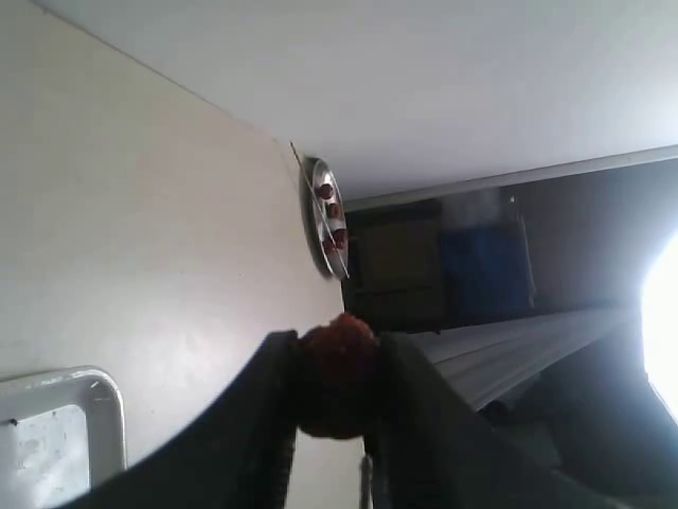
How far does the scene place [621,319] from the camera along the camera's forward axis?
229.4cm

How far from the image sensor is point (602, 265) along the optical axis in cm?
313.0

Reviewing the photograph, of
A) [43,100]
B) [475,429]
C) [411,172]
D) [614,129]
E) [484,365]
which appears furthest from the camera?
[484,365]

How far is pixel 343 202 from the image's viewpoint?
4.730 feet

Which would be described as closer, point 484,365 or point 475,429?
point 475,429

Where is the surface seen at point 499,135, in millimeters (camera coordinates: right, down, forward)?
(278, -164, 898)

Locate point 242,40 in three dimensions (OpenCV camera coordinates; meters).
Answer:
(-0.073, -0.146, 0.404)

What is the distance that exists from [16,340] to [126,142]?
0.539 ft

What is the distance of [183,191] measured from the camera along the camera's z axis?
44.0 centimetres

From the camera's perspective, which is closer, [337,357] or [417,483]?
[417,483]

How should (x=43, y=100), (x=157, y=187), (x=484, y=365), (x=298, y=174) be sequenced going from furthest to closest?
(x=484, y=365), (x=298, y=174), (x=157, y=187), (x=43, y=100)

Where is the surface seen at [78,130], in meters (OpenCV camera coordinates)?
(-0.160, -0.062, 0.327)

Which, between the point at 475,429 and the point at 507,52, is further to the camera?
the point at 507,52

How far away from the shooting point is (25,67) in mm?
292

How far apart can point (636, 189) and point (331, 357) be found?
3.55 meters

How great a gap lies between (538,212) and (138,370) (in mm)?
3298

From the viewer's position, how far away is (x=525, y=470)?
2.64 inches

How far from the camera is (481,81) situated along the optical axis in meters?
0.60

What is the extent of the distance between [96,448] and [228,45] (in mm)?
292

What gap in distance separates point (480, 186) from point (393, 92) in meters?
0.87

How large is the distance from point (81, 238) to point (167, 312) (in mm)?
98

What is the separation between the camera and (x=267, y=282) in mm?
589

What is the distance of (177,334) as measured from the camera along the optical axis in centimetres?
39.6
